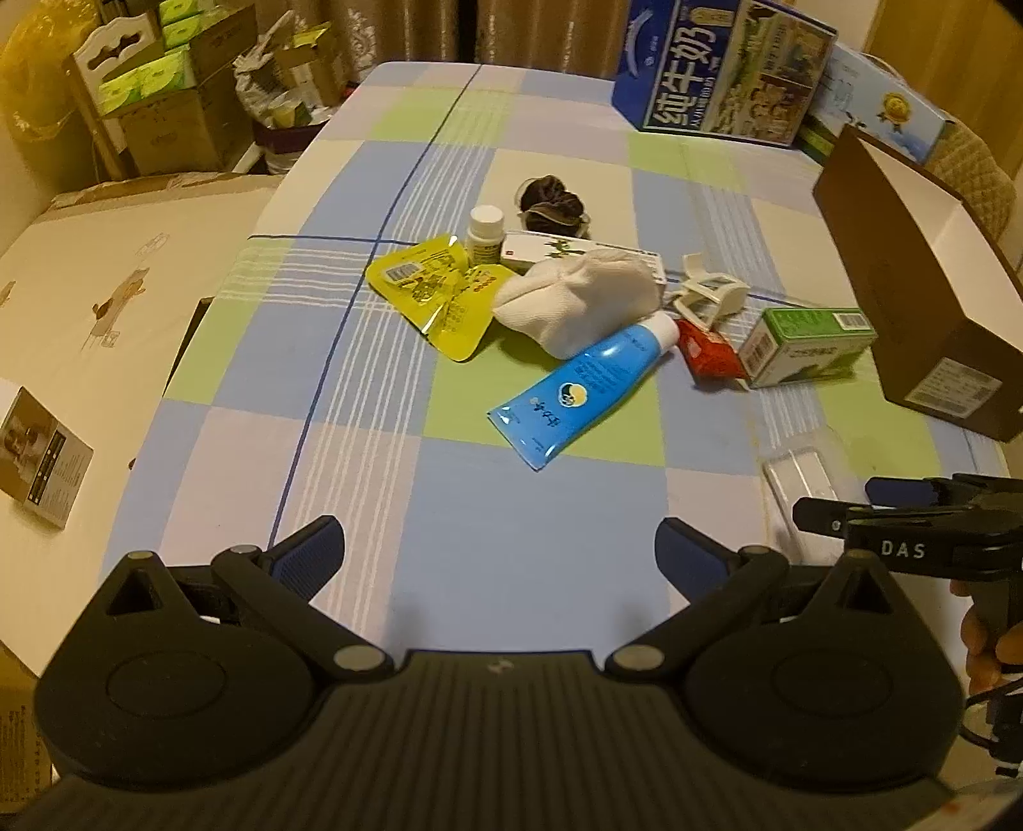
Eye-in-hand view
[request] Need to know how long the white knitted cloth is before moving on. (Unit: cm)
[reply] 8.9 centimeters.
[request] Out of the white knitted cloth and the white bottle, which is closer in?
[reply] The white knitted cloth.
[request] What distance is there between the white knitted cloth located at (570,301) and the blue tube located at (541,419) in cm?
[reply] 7.3 centimeters.
